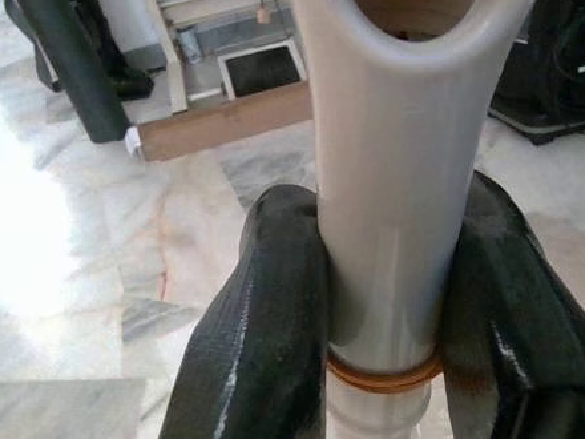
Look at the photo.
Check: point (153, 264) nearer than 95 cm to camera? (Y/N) N.
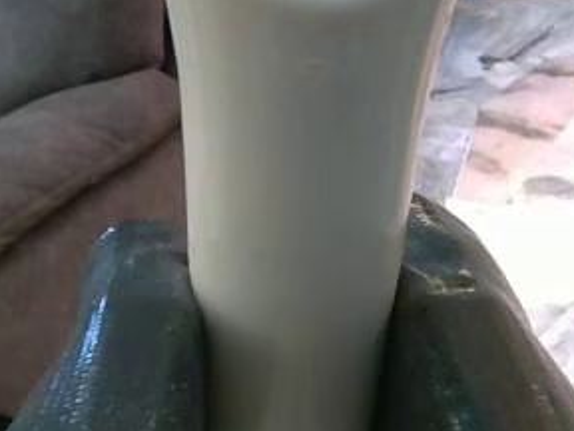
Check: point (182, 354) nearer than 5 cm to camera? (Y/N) N.
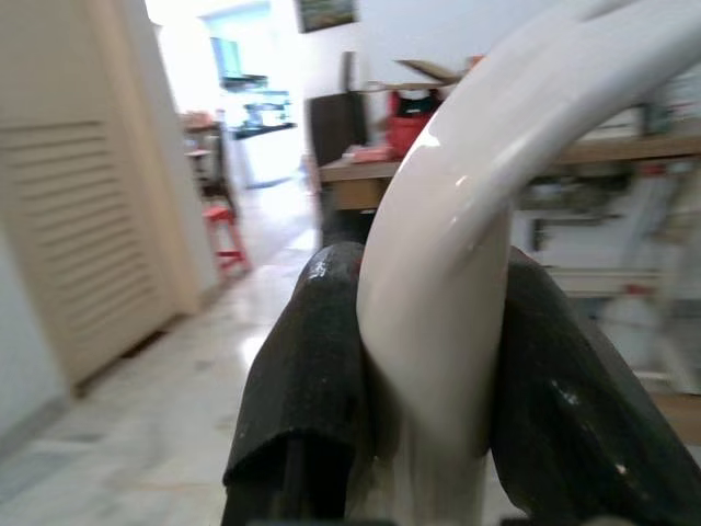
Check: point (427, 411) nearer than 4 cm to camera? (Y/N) N.
